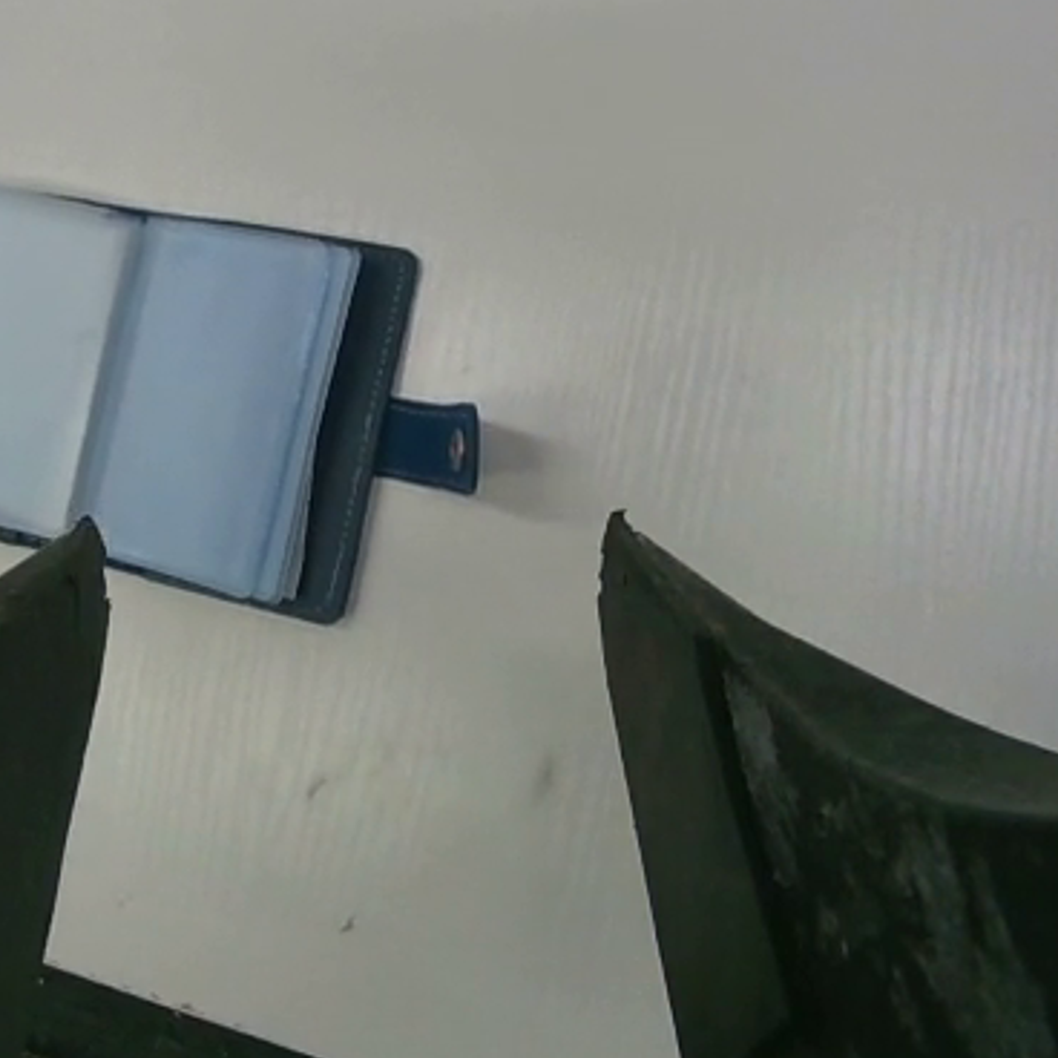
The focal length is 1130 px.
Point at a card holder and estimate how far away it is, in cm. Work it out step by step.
Location: (168, 378)
Opposite edges: (149, 575), (230, 222)
Span in the image = sqrt((230 - 149)^2 + (575 - 222)^2) = 362 px
Real span ≈ 10.1 cm
Depth = focal length * real span / span in the image = 1130 * 10.1 / 362 = 31.5 cm
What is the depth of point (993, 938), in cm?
5.3
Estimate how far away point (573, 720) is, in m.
0.287
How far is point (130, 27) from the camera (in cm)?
34.3
